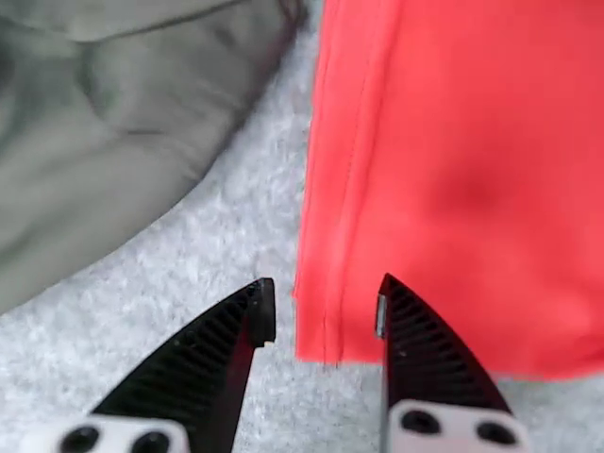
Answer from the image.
**Question:** Camera distance of the point at (x=201, y=32)?
**Answer:** around 12.6 cm

**Question:** which one closer to camera, the point at (x=169, y=429) or the point at (x=234, y=30)?
**Answer:** the point at (x=169, y=429)

**Question:** How far into the scene is the point at (x=107, y=69), counting from the camera?
**Answer:** around 13.0 cm

**Question:** The point at (x=278, y=73): more than 6 cm from the lens or not? Return a boolean.
**Answer:** true

**Question:** What's the range from the camera to the point at (x=363, y=129)?
**Answer:** around 13.9 cm

**Question:** please estimate depth for the point at (x=554, y=191)
**Answer:** around 14.6 cm

**Question:** Report the point-to-point distance between the point at (x=278, y=73) and the point at (x=169, y=429).
**Answer:** around 10.5 cm

